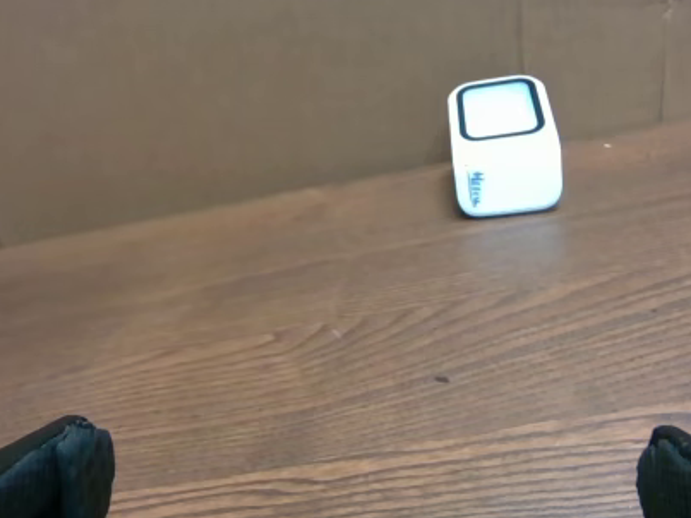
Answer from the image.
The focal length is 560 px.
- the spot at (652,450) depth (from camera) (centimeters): 9.0
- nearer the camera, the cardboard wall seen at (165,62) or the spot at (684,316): spot at (684,316)
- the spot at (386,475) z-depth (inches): 11.5
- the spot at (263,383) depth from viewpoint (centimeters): 37.4
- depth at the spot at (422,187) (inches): 22.8
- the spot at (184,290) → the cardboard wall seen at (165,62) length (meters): 0.262
